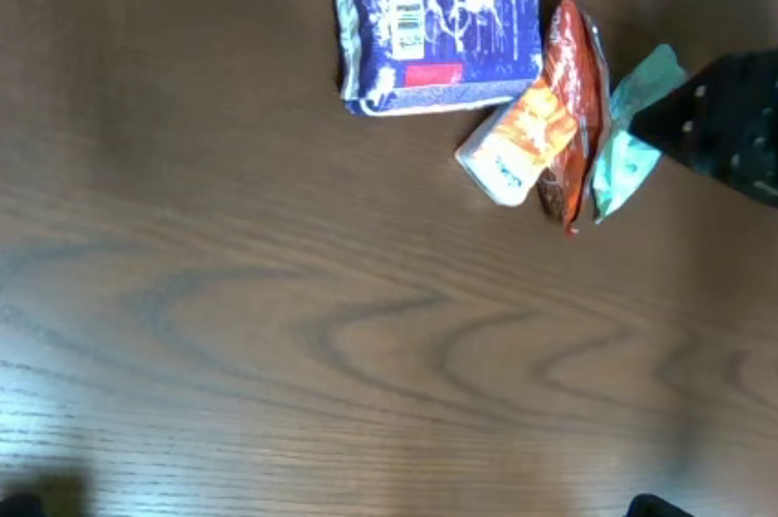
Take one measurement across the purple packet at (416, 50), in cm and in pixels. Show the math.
Real size ≈ 12.5 cm
Endpoints: (344, 50), (542, 50)
Apparent size = 542 - 344 = 198 px
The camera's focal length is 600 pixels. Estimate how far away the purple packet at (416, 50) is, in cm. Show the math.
Depth = focal length * real size / apparent size = 600 * 12.5 / 198 = 37.9 cm
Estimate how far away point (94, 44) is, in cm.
32.3
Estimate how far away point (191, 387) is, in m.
0.37
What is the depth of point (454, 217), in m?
0.43
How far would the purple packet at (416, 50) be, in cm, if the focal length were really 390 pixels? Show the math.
Depth = focal length * real size / apparent size = 390 * 12.5 / 198 = 24.6 cm
